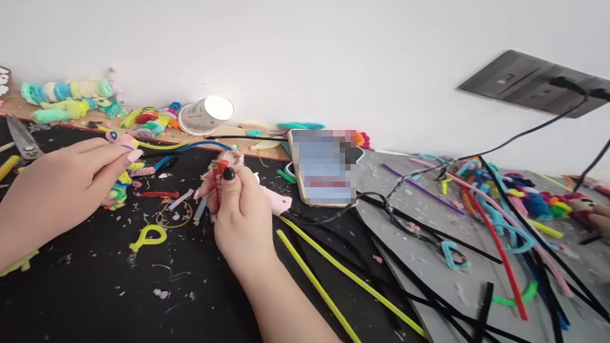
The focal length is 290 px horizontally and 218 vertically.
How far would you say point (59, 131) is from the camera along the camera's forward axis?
30.6 centimetres

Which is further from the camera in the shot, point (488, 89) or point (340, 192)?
point (488, 89)

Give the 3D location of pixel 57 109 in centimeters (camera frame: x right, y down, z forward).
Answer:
(-31.0, -9.9, 29.6)

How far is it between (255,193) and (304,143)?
7.96 inches

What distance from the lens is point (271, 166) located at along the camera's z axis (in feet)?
1.479

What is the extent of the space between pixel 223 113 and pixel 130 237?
0.747ft

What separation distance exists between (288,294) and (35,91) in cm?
42.8

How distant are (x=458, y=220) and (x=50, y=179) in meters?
0.548

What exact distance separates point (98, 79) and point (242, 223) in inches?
12.74

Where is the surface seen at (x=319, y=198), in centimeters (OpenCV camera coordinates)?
(1.6, 4.5, 42.2)

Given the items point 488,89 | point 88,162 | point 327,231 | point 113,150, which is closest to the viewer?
point 88,162

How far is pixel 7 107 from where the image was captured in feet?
0.949

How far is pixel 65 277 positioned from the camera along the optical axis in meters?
0.230

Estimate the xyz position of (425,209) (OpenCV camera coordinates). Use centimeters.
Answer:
(17.3, 7.0, 52.9)

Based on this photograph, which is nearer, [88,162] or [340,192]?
[88,162]

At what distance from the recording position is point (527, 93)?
1.788 feet

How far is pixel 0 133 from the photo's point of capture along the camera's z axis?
260mm

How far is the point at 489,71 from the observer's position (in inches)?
18.92

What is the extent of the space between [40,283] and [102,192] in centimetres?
11.0

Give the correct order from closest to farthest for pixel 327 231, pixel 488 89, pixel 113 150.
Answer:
pixel 113 150, pixel 327 231, pixel 488 89

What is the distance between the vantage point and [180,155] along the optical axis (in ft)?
1.197

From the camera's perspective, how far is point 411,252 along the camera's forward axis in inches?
17.55
